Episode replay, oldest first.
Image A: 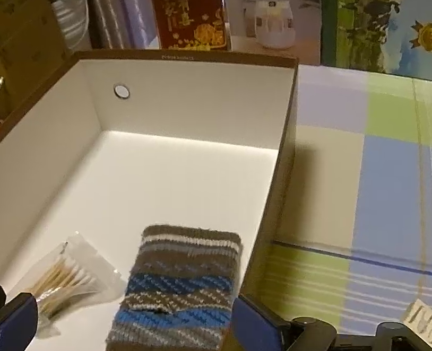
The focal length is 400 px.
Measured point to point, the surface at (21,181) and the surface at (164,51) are 19 centimetres apart.
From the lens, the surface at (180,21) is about 56 centimetres away.
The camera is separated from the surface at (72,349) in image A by 28 centimetres.
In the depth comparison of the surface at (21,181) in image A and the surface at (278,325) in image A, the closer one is the surface at (278,325) in image A.
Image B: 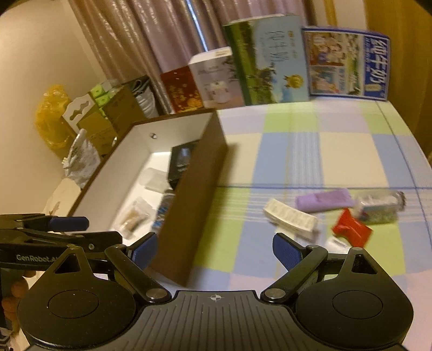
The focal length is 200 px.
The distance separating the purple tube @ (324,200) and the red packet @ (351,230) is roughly 7 centimetres.
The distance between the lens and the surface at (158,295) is 6 centimetres.
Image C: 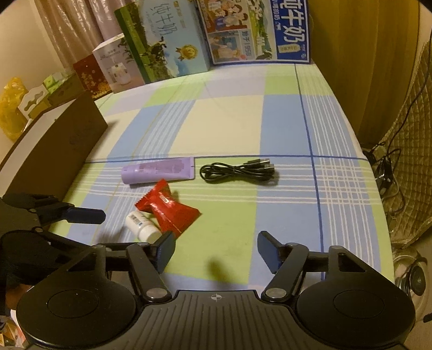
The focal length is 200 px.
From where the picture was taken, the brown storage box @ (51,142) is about 28 centimetres away.
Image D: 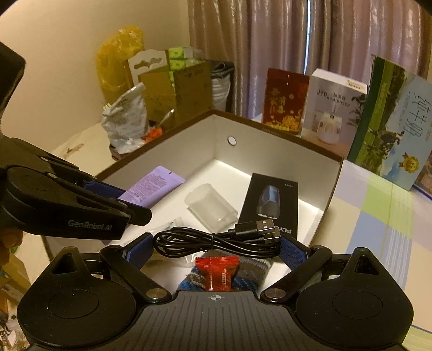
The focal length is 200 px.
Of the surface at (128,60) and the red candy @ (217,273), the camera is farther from the surface at (128,60).
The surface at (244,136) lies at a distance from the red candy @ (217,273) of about 23 centimetres.
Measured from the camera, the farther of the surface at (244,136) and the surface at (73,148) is the surface at (73,148).
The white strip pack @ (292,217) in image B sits 28 centimetres from the camera.
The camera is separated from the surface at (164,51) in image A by 38 centimetres.
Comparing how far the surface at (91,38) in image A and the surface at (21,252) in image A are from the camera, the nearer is the surface at (21,252) in image A.
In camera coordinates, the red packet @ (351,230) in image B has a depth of 25 centimetres.
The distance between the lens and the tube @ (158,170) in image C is 28 centimetres.
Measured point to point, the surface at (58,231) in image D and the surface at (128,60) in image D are 126 centimetres apart.
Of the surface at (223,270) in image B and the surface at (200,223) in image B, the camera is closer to the surface at (223,270) in image B.
